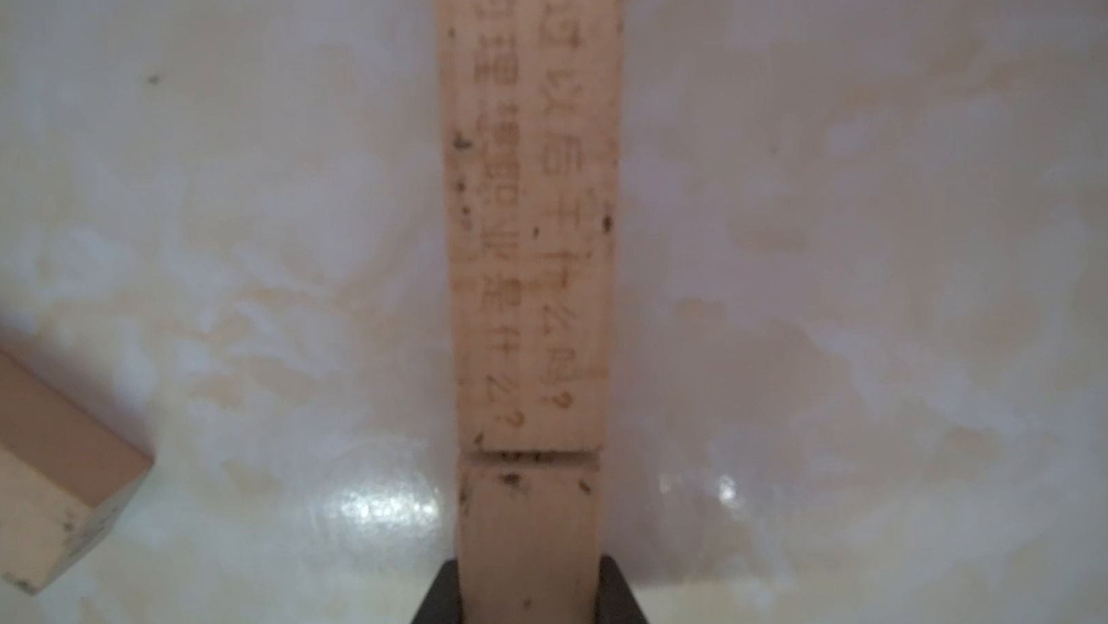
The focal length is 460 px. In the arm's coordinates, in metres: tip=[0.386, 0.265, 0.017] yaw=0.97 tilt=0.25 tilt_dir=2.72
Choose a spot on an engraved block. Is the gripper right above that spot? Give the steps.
Engraved block: pixel (531, 195)
Spot straight below the gripper: (523, 586)
Error right in the image ≈ 0.002 m
Error up in the image ≈ 0.072 m
Image right, in the arm's axes = (cos(yaw), sin(yaw)) = (cos(0.97), sin(0.97)) = (0.565, 0.825)
Image up, in the arm's axes = (-sin(yaw), cos(yaw)) = (-0.825, 0.565)
Move = error right × image right + error up × image up = 0.002 × (0.565, 0.825) + 0.072 × (-0.825, 0.565) = (-0.058, 0.042) m
New position = tip + move = (0.386, 0.265) + (-0.058, 0.042) = (0.328, 0.307) m
Length of the move = √((-0.058)² + 0.042²) = 0.072 m
Lined up (within 0.02 m)? 0.072 ≥ 0.02, so no
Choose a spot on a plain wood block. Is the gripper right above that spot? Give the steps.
Plain wood block: pixel (527, 517)
Spot straight below the gripper: (523, 586)
Error right in the image ≈ 0.001 m
Error up in the image ≈ 0.023 m
Image right, in the arm's axes = (cos(yaw), sin(yaw)) = (cos(0.97), sin(0.97)) = (0.565, 0.825)
Image up, in the arm's axes = (-sin(yaw), cos(yaw)) = (-0.825, 0.565)
Move = error right × image right + error up × image up = 0.001 × (0.565, 0.825) + 0.023 × (-0.825, 0.565) = (-0.018, 0.014) m
New position = tip + move = (0.386, 0.265) + (-0.018, 0.014) = (0.368, 0.279) m
Length of the move = √((-0.018)² + 0.014²) = 0.023 m
Lined up (within 0.02 m)? 0.023 ≥ 0.02, so no
